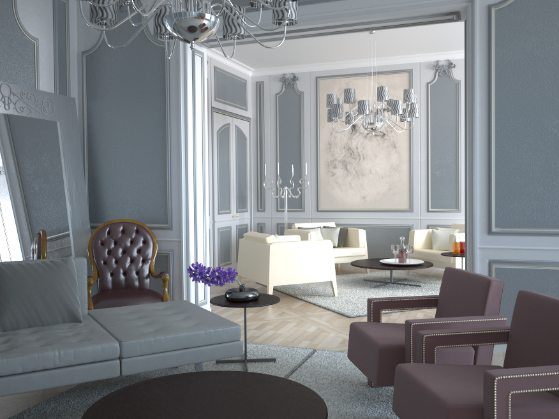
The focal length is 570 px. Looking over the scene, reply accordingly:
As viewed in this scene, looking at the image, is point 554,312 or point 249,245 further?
point 249,245

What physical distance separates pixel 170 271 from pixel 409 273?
11.4 feet

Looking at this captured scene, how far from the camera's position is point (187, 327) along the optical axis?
2.77m

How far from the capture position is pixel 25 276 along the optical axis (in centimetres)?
282

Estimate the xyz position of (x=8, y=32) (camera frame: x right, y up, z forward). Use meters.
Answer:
(-1.89, 1.24, 3.94)

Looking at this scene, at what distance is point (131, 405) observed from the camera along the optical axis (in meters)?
2.10

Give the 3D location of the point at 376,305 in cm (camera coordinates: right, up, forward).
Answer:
(50, -49, 291)

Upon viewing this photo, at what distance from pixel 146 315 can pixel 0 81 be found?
200 centimetres

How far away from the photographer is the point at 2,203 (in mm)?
3740

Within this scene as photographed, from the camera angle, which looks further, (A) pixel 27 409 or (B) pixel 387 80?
(B) pixel 387 80

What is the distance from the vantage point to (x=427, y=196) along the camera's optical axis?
7.23 meters

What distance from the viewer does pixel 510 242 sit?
3.53 m

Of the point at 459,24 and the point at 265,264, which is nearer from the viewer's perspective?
the point at 265,264

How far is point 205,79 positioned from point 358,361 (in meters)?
2.74

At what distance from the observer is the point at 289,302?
523 centimetres

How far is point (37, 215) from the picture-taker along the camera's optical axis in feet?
13.2

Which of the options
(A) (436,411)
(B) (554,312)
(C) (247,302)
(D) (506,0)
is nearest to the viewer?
(A) (436,411)

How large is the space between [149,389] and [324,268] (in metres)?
3.27

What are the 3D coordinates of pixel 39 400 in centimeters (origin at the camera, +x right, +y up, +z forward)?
(-119, -95, 282)

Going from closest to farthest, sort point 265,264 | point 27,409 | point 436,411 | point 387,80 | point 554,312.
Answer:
1. point 436,411
2. point 554,312
3. point 27,409
4. point 265,264
5. point 387,80

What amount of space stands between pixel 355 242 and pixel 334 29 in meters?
3.39

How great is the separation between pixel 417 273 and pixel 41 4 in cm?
495

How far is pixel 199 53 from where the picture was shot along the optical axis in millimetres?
4433
